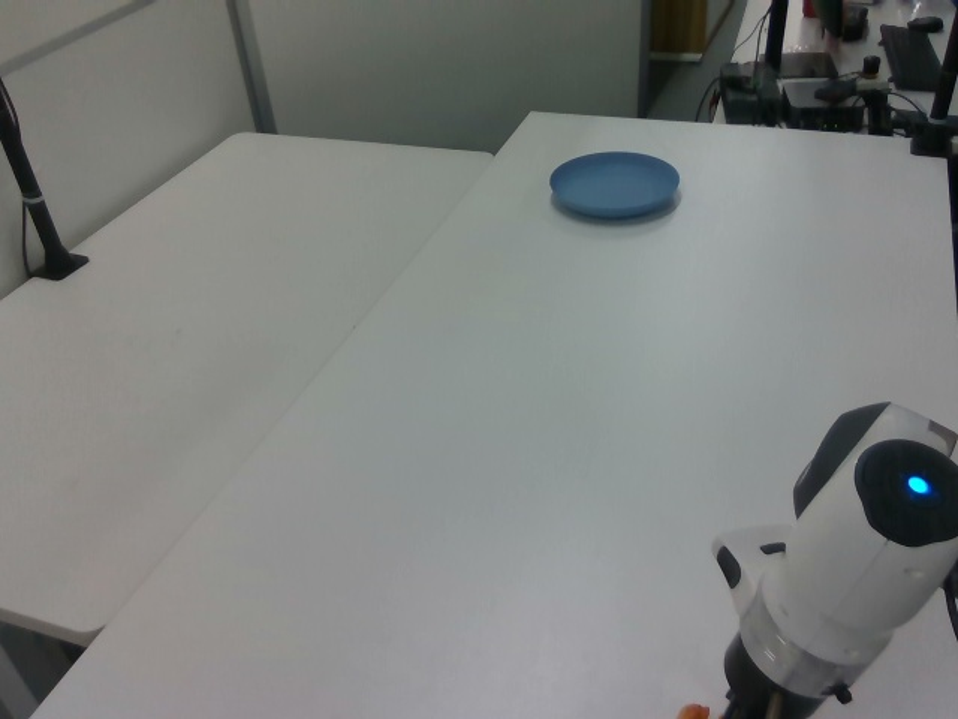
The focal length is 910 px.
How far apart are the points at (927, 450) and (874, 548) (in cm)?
7.2
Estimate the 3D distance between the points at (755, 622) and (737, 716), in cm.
10.1
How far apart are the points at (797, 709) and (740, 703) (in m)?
0.042
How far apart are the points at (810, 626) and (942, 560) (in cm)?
9.7
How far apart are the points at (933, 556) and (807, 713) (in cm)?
19.2
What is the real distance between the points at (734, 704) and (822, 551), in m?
0.206
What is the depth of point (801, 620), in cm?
57.8
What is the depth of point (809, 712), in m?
0.639
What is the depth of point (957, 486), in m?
0.524
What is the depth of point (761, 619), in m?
0.610
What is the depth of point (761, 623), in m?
0.610
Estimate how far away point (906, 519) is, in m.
0.511
